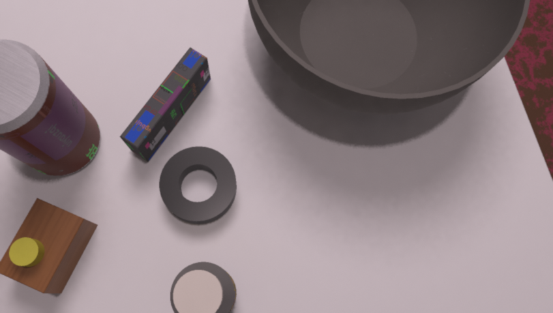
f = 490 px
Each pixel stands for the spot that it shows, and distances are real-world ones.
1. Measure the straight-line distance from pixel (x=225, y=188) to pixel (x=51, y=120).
142 millimeters
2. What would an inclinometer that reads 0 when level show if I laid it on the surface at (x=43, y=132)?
90°
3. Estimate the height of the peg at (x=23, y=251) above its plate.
12 millimeters
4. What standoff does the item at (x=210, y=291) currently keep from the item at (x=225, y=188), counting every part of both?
36 millimeters
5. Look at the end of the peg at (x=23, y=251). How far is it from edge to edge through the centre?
20 millimeters
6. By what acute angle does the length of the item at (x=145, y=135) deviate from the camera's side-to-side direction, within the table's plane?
57°
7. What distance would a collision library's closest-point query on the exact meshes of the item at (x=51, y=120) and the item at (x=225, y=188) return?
63 millimeters
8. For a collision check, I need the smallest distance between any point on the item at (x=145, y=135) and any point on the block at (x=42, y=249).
67 millimeters
